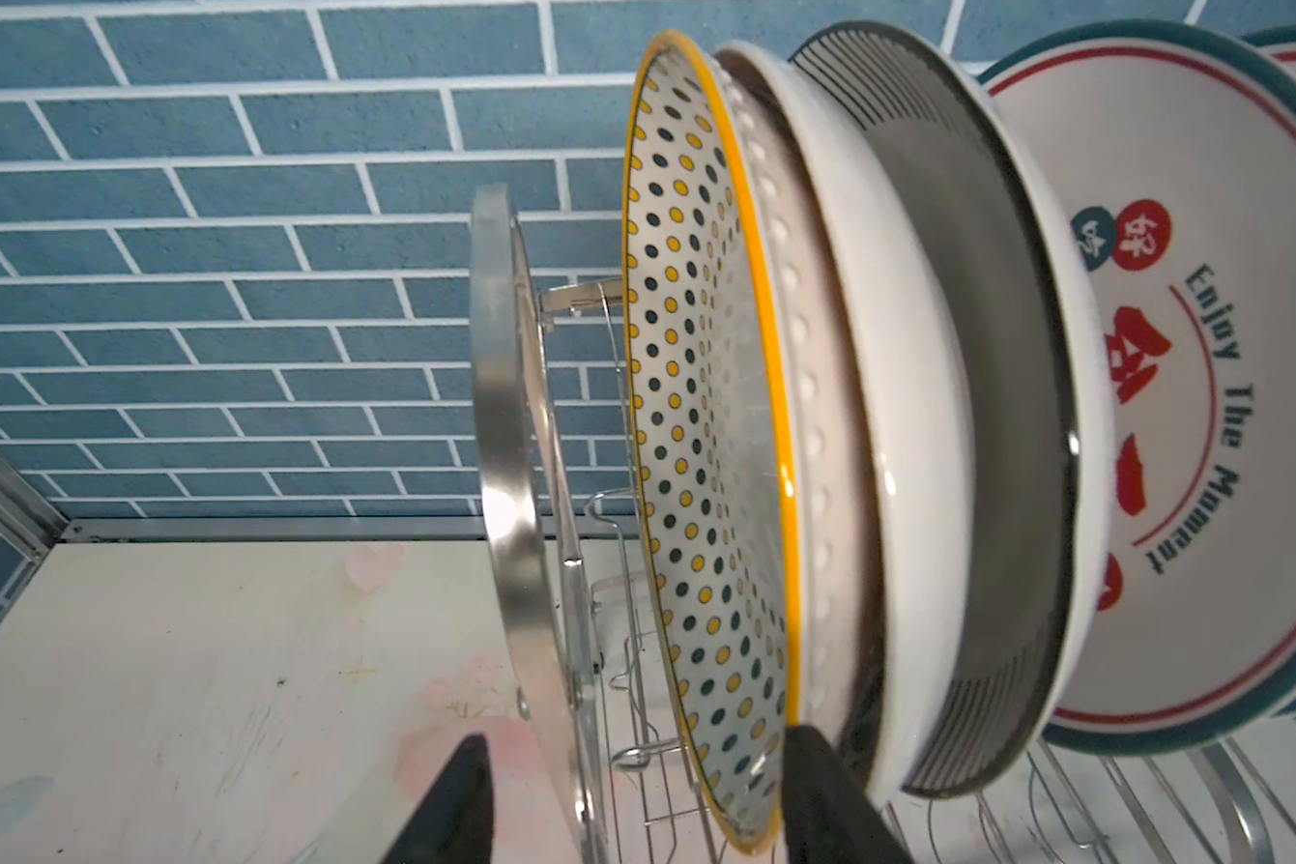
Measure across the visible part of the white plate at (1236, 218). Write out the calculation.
Real span ~ 15.3 cm
Edges: (1191, 27), (1256, 718)
Span in pixels = sqrt((1256 - 1191)**2 + (718 - 27)**2) = 694 px
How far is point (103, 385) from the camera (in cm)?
53.1
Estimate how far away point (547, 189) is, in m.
0.415
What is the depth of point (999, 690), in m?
0.135
